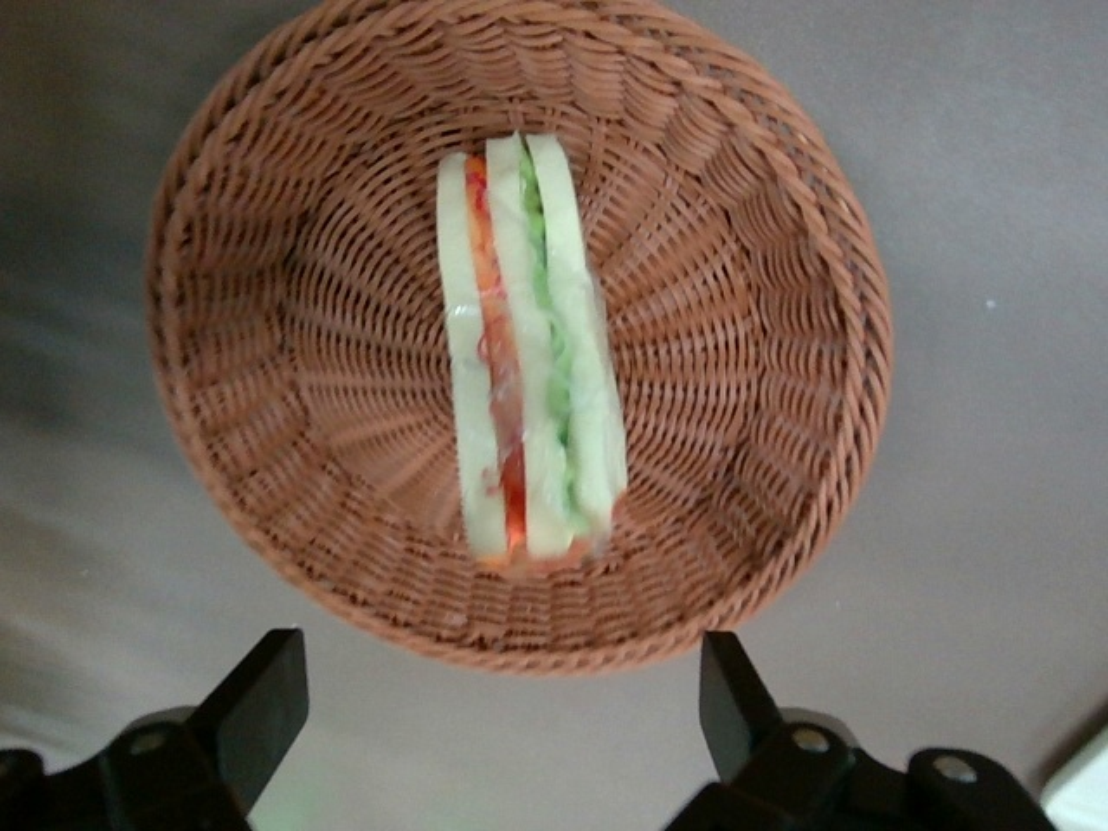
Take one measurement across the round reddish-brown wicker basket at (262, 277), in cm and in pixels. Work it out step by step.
True span: about 28.4 cm
Edges: (151, 337), (890, 337)
Span in the image = 890 - 151 = 739 px
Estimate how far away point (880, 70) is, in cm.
24.5
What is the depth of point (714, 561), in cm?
30.5
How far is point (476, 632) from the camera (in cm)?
33.2
